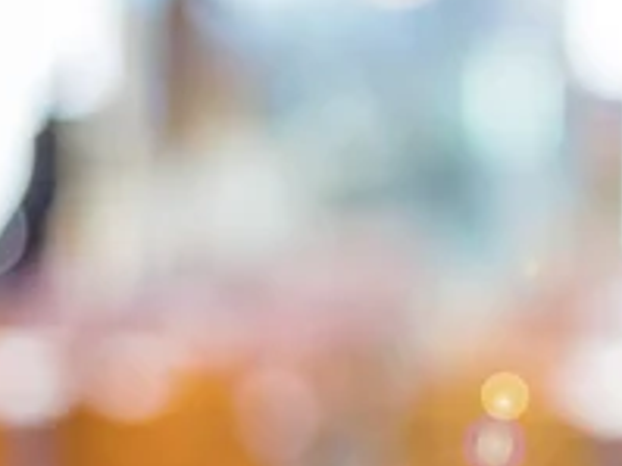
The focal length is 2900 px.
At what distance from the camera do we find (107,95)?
1334 centimetres

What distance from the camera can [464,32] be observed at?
611 inches

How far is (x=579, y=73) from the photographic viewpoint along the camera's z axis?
10358 millimetres

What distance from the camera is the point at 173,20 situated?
528 inches

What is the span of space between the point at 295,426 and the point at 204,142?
18.1 feet

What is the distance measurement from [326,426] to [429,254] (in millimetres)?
3429

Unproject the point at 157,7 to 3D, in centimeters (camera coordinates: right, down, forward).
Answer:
(-73, -108, 1393)

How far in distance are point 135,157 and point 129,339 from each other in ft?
18.9

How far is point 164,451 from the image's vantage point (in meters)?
6.82

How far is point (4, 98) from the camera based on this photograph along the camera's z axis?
11.0 meters

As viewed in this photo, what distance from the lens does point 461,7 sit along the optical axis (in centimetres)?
1554

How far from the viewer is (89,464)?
6836 millimetres

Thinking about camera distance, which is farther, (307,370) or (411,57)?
(411,57)

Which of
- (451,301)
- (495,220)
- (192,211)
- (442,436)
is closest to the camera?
(442,436)

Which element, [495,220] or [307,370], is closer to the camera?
[307,370]

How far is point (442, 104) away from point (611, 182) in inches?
201

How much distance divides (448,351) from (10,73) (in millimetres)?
4010

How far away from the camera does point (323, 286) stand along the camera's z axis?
28.8ft

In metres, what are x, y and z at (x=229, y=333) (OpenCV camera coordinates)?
(-0.22, 0.27, 7.94)

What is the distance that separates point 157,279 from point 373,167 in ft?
16.4

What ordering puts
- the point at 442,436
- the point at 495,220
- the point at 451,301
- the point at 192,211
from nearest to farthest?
the point at 442,436, the point at 451,301, the point at 192,211, the point at 495,220

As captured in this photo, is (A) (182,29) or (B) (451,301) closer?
(B) (451,301)

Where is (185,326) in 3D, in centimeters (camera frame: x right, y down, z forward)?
(-34, 26, 801)
